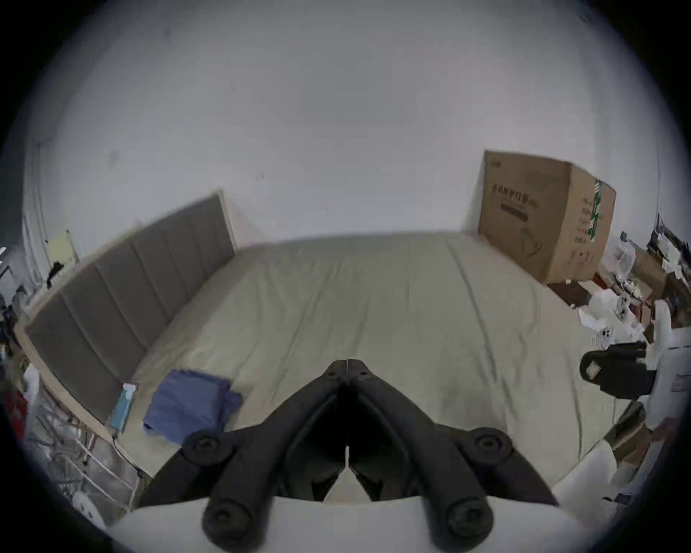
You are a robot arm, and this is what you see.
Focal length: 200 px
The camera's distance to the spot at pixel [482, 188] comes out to 95.4 centimeters.
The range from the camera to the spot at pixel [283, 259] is 92.9 centimeters.
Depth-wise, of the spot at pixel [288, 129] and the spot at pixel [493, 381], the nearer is the spot at pixel [493, 381].
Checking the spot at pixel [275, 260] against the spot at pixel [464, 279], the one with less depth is the spot at pixel [464, 279].
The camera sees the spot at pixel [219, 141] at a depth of 82.9 centimeters.
